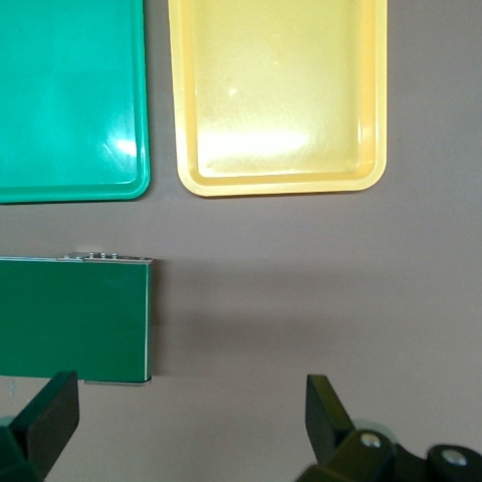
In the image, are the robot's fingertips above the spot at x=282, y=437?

Yes.

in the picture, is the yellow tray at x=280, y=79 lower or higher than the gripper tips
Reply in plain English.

In the picture, the yellow tray at x=280, y=79 appears higher than the gripper tips.

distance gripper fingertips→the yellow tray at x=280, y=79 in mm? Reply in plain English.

The fingertips are 446 mm from the yellow tray.

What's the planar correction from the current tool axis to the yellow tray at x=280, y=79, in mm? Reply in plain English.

Go 92 mm to the right and 231 mm up.

